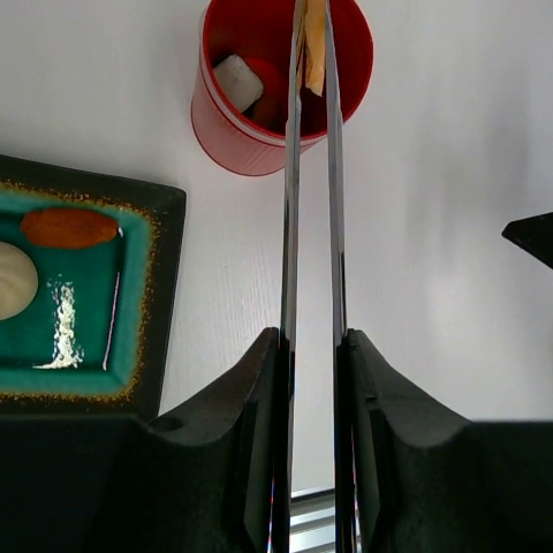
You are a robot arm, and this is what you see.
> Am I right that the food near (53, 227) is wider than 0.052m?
no
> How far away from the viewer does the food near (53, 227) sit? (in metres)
0.343
